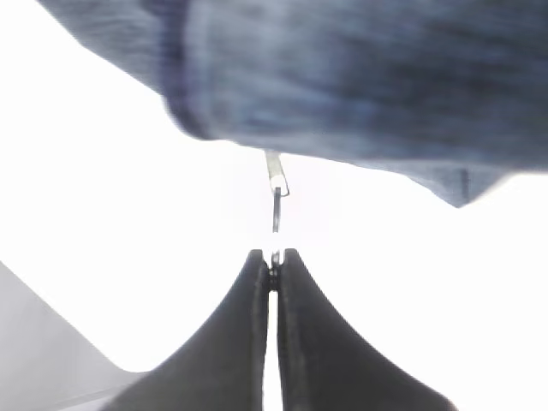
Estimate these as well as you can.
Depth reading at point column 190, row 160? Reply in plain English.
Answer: Point column 190, row 160 has a depth from the camera of 270 millimeters.
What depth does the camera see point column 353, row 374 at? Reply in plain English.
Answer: Point column 353, row 374 lies at roughly 64 millimeters from the camera.
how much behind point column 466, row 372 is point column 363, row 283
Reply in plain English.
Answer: Taking point column 466, row 372 as the reference, point column 363, row 283 is farther away by 29 millimeters.
